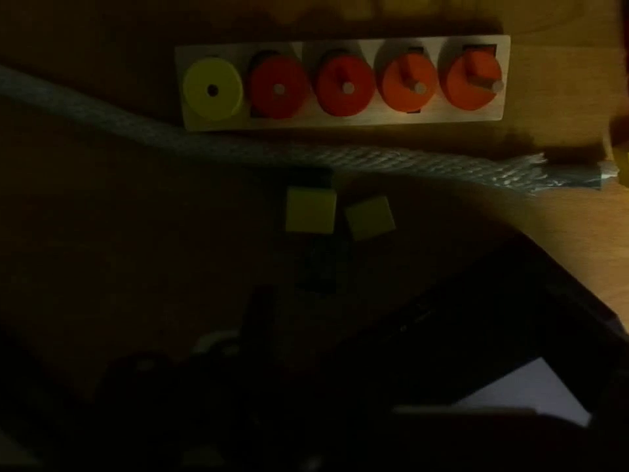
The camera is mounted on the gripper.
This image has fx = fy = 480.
Along the viewing direction, how far away is the surface at x=71, y=54? Tell me briefly.

12.5 in from the camera.

What's the depth of the wooden peg board near x=343, y=118 in this frame? Tell me briefly.

Looks like 12.7 in.

the surface at x=94, y=269 vs the surface at x=458, y=66, which is further away
Tell me briefly.

The surface at x=94, y=269, I'd say.

Could you estimate how far the surface at x=206, y=64 is from the camera? Tell me briefly.

About 11.5 in from the camera.

How do the surface at x=438, y=187 and the surface at x=226, y=79 compare, which is closer to the camera? Tell me briefly.

Pretty sure it's the surface at x=226, y=79.

What is the Euclidean distance between the surface at x=438, y=187 and the surface at x=226, y=79? Tell me briefly.

Just about 6.6 in.

Find the depth of the surface at x=506, y=76. Tell me briefly.

I'd say 12.4 in.

how far the surface at x=71, y=54 from the wooden peg board near x=343, y=118
Tell me briefly.

Estimated: 7.2 in.

